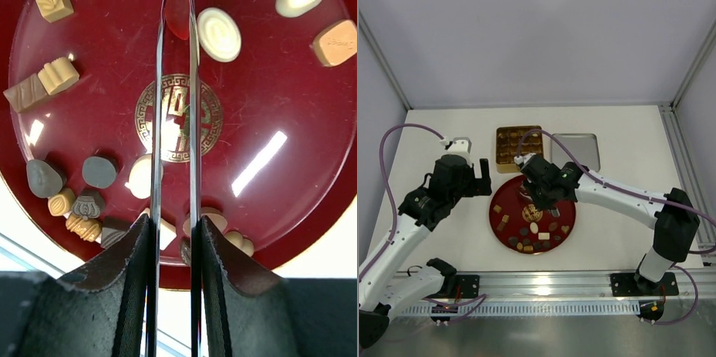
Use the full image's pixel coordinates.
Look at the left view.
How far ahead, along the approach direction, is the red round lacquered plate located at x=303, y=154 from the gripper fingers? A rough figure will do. 95 millimeters
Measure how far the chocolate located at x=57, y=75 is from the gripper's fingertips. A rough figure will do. 145 millimeters
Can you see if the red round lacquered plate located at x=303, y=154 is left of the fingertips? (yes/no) no
